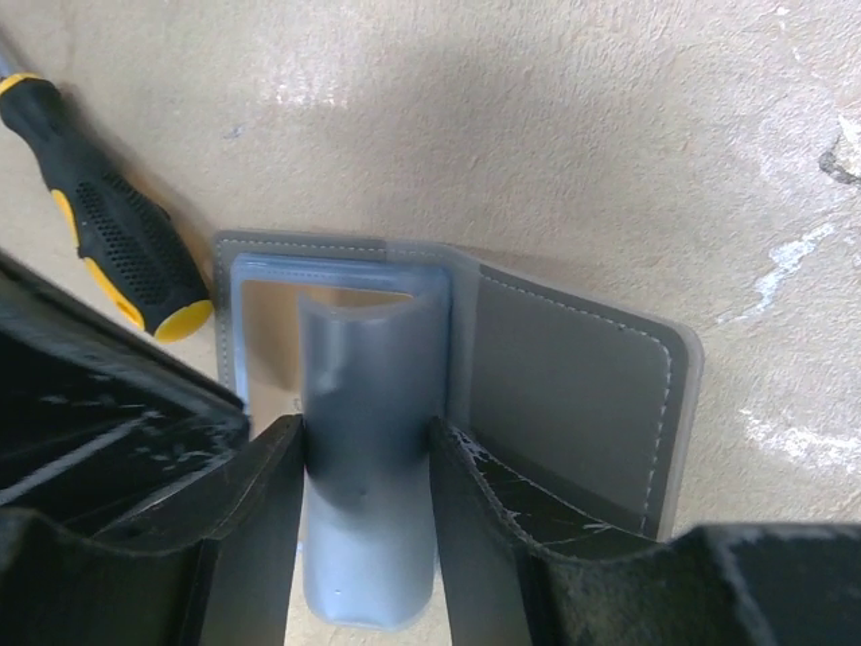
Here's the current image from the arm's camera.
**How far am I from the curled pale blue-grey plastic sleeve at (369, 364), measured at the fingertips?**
2.7 centimeters in a straight line.

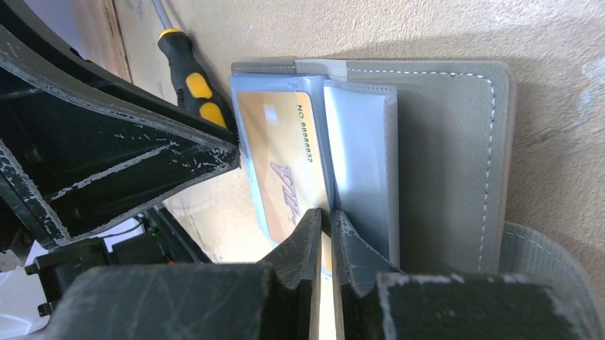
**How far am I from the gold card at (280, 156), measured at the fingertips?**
3.5 centimeters in a straight line.

